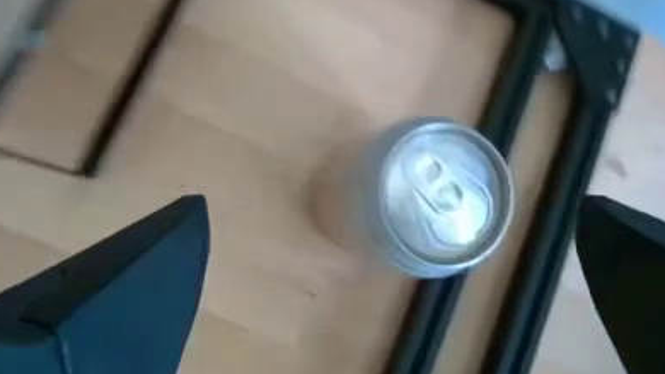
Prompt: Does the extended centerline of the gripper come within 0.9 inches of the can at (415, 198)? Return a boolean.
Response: False

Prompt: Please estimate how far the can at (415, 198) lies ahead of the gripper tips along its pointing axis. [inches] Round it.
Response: 4 inches

